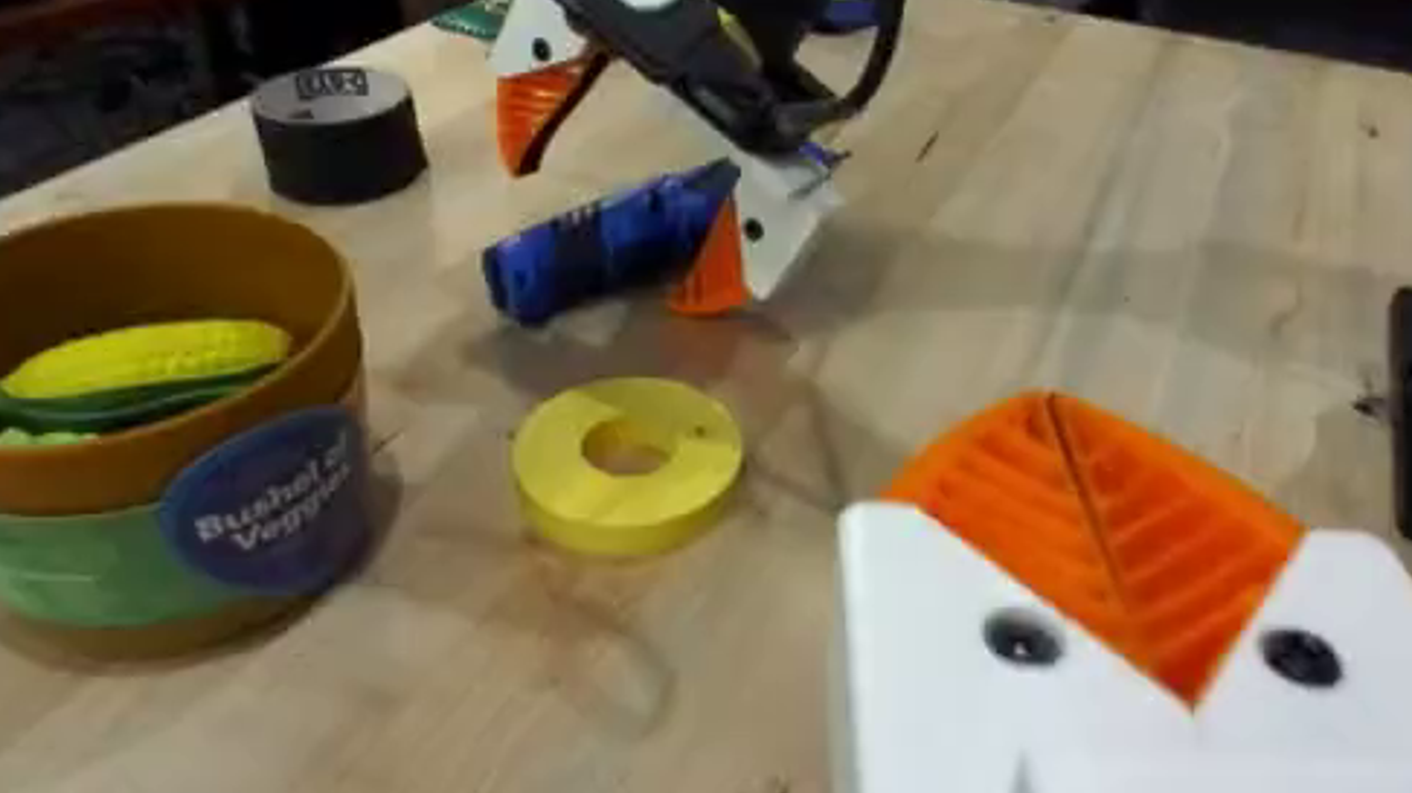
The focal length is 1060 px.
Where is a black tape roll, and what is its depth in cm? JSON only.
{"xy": [338, 117], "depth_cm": 57.6}
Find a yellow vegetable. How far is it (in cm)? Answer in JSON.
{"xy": [190, 350], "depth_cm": 35.3}
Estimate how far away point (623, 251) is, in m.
0.52
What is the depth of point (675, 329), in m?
0.51
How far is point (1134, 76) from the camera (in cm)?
81.4
